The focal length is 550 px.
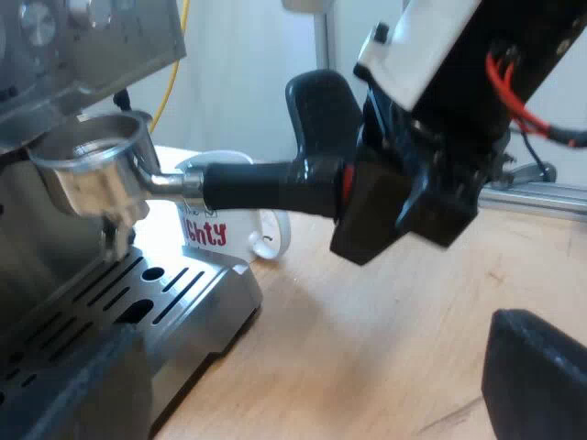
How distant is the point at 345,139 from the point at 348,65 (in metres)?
0.245

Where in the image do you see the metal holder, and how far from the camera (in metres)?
(93, 170), 0.284 metres

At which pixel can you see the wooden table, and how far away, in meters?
[367,339], 0.460 meters

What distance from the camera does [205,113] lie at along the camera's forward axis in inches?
57.68

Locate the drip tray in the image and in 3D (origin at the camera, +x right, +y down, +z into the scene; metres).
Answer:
[156,293], at (-0.114, 0.047, 0.439)

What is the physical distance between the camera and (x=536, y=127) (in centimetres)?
20.3

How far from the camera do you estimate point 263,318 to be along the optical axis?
0.491 metres

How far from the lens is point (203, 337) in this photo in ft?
1.373

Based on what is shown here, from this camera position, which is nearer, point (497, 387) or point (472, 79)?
point (497, 387)

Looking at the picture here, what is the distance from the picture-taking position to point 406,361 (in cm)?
43.6

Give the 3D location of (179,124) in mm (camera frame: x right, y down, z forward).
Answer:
(-331, -298, 1516)

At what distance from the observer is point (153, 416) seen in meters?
0.378

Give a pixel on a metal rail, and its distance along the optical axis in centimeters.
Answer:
(540, 192), 59.1 centimeters

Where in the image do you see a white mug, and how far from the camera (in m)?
[225, 229], 0.524 m

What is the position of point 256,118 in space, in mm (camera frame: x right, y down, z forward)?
(-114, -294, 1418)

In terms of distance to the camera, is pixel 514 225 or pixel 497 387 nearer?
pixel 497 387

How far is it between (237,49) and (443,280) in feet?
3.241

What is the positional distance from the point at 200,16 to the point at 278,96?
25.5 cm

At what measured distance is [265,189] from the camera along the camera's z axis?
0.910ft

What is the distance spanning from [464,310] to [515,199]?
0.175 meters

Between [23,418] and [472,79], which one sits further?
[472,79]

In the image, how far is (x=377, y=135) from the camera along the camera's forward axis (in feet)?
0.793
